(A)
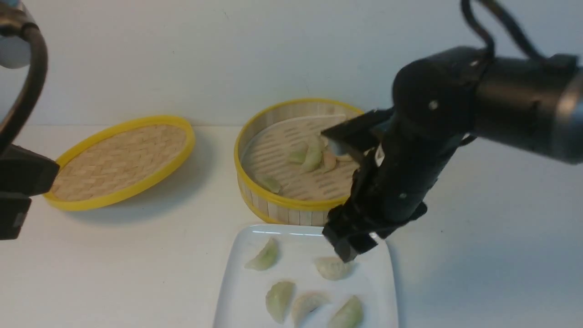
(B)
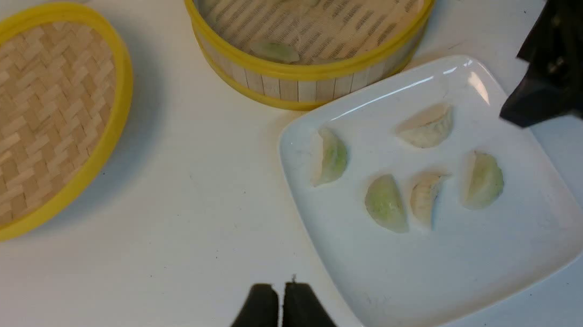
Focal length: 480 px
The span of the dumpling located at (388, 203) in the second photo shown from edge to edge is 3.5 cm.
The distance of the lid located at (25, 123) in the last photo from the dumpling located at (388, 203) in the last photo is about 37.7 cm.
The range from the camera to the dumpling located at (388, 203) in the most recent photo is 45.3 cm.
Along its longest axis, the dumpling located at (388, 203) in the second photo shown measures 5.2 cm.
